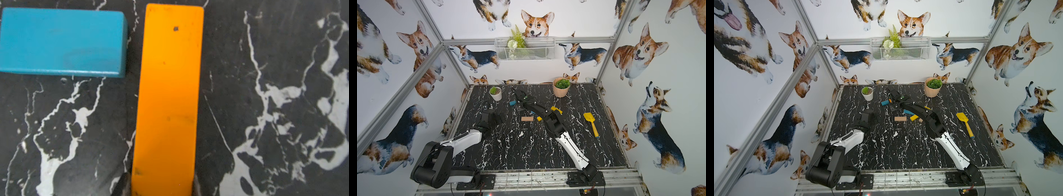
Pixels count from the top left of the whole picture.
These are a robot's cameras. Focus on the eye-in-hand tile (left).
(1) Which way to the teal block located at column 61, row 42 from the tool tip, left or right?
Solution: Left
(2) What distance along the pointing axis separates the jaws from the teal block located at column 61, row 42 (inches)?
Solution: 0.9 inches
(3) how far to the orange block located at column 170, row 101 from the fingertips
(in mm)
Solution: 41 millimeters
